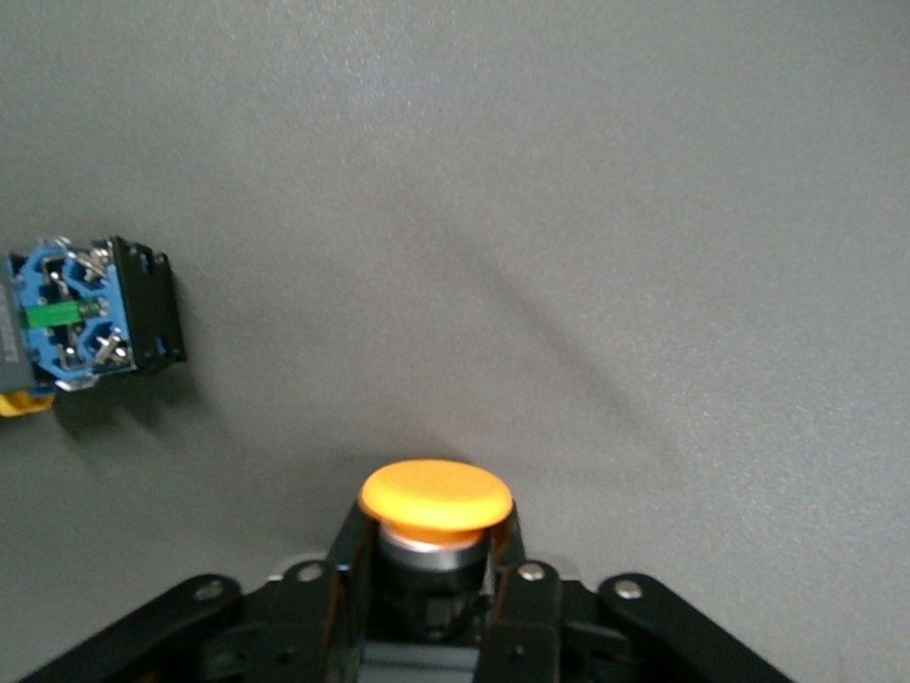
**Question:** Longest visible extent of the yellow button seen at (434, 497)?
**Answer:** 38 mm.

